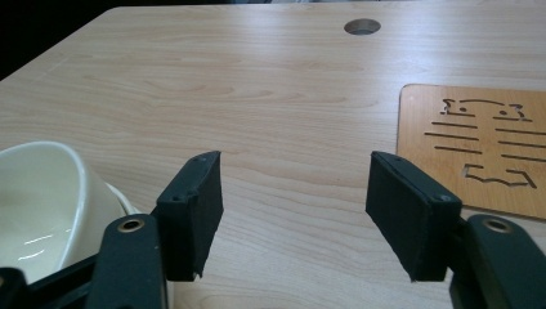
Depth ordering question: the surface at <457, 174> in front of the surface at <125, 50> relative to the camera? Write 1 for yes and 0 for no. -> 1
Need the closer of the surface at <323, 160> and the surface at <223, 90> to the camera. Tell me briefly. -> Closer: the surface at <323, 160>
Is distance camera to the surface at <397, 30> smaller than 200 mm? Write 1 for yes and 0 for no. -> 0
